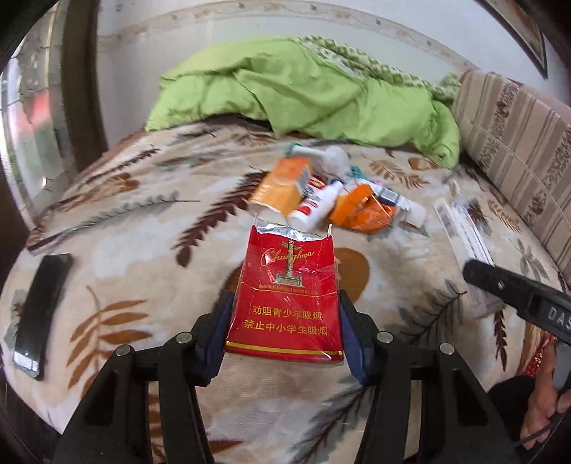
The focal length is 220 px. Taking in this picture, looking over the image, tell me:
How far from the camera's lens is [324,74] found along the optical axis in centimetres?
51.7

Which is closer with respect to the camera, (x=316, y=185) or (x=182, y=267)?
(x=182, y=267)

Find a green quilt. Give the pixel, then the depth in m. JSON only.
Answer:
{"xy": [304, 90], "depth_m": 0.495}

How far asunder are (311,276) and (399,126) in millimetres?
665

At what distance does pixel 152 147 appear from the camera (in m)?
0.47

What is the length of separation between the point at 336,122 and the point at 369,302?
565 millimetres

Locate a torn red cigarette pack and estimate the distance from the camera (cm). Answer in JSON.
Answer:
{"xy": [286, 286], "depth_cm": 10.7}

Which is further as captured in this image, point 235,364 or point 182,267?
point 182,267

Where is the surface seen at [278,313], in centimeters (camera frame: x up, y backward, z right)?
(-3.5, -9.8, -0.3)

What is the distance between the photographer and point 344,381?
128 millimetres

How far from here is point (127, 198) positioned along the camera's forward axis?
28.6cm

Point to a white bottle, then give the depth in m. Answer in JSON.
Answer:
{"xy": [313, 208], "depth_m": 0.245}

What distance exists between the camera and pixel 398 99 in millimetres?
550

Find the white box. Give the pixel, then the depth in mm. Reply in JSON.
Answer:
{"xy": [459, 227], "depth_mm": 139}

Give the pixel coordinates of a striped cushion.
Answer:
(518,135)

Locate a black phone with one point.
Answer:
[43, 310]

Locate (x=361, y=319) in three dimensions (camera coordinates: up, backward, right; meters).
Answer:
(-0.036, -0.086, 0.033)

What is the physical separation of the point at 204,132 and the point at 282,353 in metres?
0.60

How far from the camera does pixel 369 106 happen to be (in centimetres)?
56.1

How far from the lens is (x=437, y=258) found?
9.14 inches

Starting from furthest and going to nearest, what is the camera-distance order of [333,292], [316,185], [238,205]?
[316,185] > [238,205] > [333,292]

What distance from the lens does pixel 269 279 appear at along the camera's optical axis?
0.11m

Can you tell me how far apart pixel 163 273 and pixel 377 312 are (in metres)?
0.20
